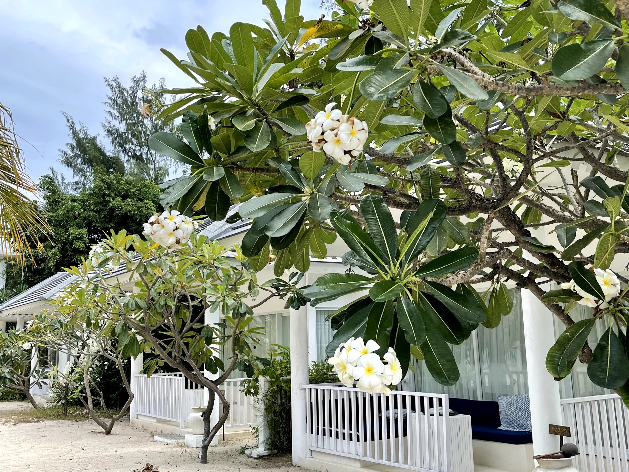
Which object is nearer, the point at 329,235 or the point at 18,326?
the point at 329,235

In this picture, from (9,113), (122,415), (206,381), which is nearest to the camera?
(9,113)

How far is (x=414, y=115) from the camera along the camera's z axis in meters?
1.94

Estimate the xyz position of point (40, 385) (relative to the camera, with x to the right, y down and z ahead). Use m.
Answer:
(-8.00, 4.38, 14.75)

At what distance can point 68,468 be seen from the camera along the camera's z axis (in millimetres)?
7117

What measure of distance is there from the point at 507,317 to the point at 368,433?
293 cm

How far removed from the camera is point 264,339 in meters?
12.0

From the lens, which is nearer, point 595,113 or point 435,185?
point 435,185

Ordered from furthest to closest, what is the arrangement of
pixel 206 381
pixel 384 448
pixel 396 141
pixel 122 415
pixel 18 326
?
pixel 18 326 > pixel 122 415 > pixel 206 381 > pixel 384 448 > pixel 396 141

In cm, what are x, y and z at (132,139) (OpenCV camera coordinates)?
(-1040, -548, 2879)

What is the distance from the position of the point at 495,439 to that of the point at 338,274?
5793mm

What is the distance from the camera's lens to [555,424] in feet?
14.5

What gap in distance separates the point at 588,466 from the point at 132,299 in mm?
5453

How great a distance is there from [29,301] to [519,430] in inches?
597

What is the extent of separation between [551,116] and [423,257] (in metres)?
0.80

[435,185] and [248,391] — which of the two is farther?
[248,391]

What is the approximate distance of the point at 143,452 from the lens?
8016 mm

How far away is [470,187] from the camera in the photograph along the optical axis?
355 centimetres

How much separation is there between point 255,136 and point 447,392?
762 centimetres

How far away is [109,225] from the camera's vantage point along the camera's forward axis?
2422cm

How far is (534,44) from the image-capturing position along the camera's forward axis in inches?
64.1

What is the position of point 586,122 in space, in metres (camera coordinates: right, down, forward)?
(1.24, -0.52, 2.32)

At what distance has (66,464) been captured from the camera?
739 centimetres
